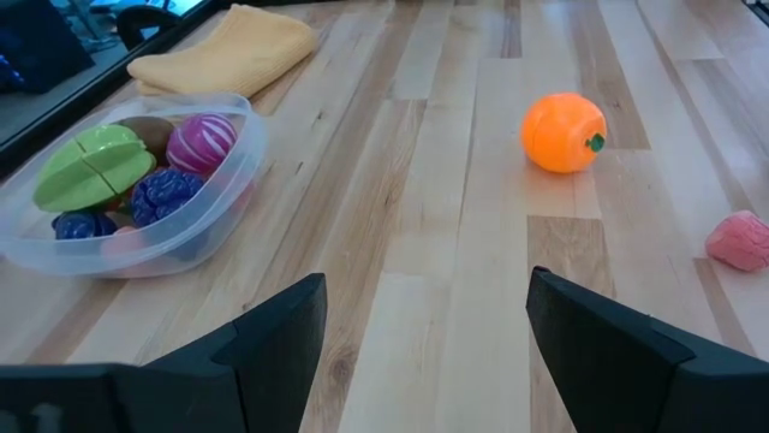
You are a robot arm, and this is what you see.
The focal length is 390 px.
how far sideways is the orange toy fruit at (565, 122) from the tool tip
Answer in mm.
right by 108 mm

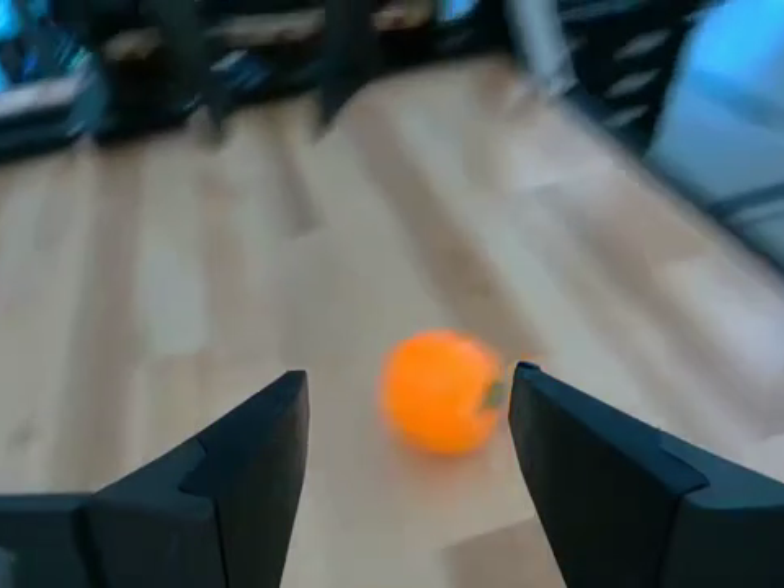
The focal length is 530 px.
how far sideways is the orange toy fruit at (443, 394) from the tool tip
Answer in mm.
right by 26 mm

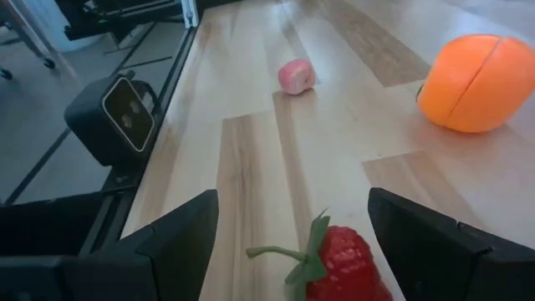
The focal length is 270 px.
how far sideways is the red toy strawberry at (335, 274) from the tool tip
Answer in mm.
right by 13 mm

